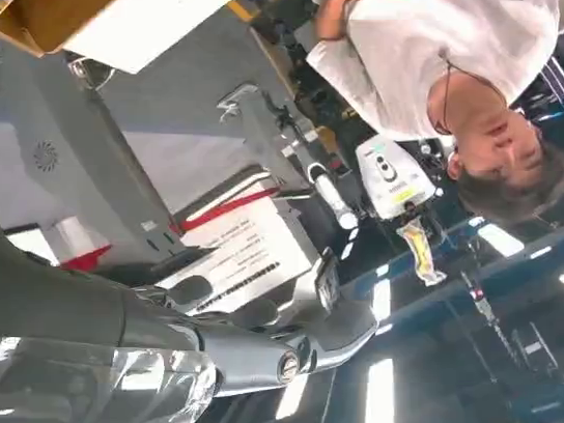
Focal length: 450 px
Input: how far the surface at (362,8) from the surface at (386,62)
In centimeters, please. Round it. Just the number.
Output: 13
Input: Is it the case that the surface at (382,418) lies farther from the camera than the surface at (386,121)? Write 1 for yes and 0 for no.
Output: 1
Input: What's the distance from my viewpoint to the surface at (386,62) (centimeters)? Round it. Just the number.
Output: 103
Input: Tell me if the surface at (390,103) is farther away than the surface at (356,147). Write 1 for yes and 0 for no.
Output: 0
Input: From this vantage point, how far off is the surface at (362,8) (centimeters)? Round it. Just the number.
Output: 102
